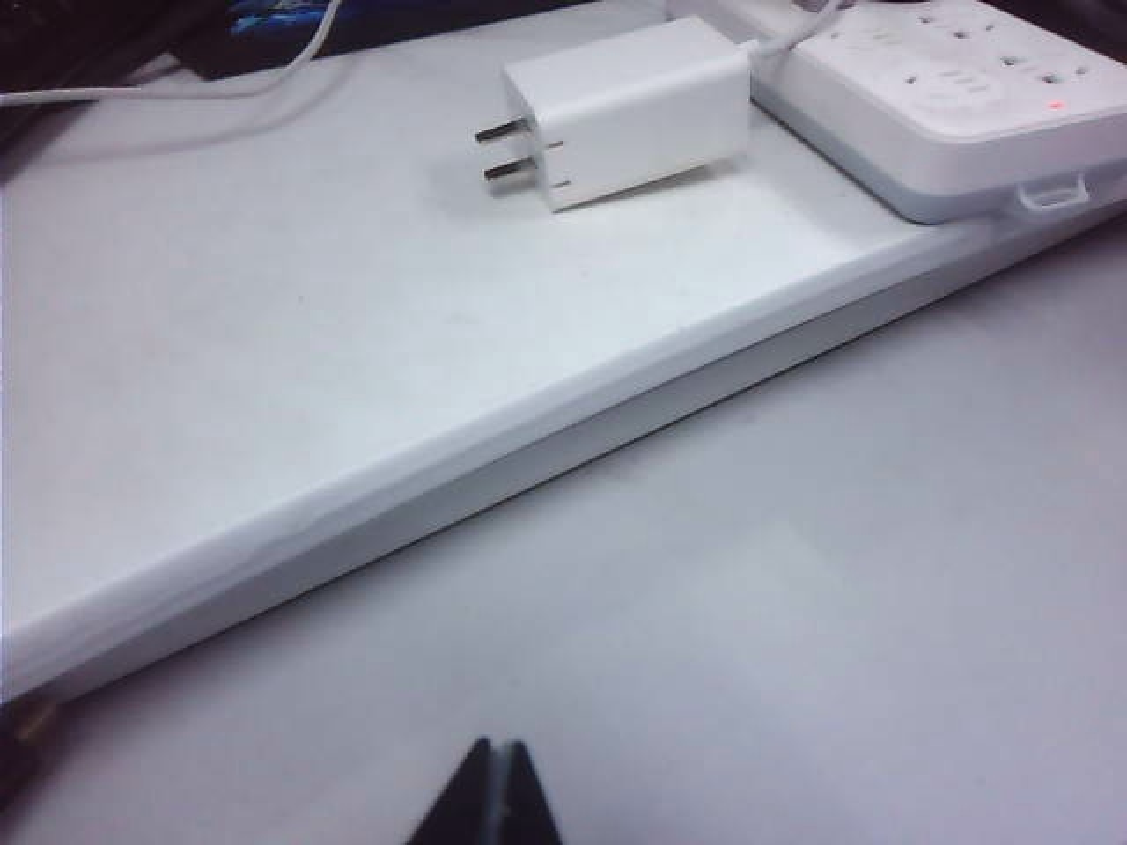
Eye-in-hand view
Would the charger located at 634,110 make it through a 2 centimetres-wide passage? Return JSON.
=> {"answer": false}
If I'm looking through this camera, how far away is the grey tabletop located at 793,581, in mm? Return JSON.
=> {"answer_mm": 208}
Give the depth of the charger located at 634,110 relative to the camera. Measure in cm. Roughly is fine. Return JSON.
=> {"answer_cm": 23}
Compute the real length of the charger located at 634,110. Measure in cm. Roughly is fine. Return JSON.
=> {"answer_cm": 9}
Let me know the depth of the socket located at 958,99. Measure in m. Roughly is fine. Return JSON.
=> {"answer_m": 0.23}
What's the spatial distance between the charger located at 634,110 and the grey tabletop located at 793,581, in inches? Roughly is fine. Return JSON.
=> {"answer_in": 6}
